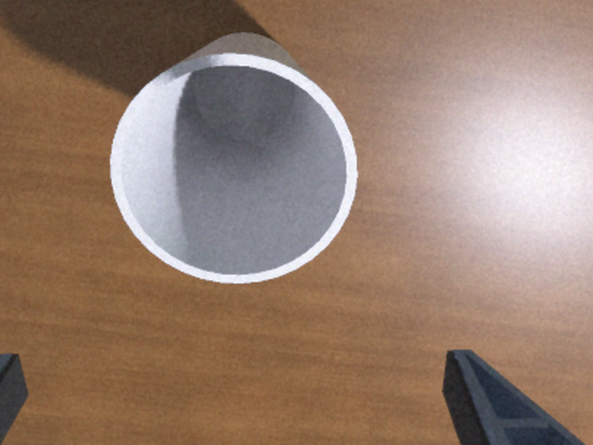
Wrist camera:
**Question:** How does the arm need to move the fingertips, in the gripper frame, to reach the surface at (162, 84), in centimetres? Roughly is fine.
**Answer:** 2 cm left, 4 cm up and 7 cm forward.

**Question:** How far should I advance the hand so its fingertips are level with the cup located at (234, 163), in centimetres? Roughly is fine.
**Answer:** Approx. 15 cm.

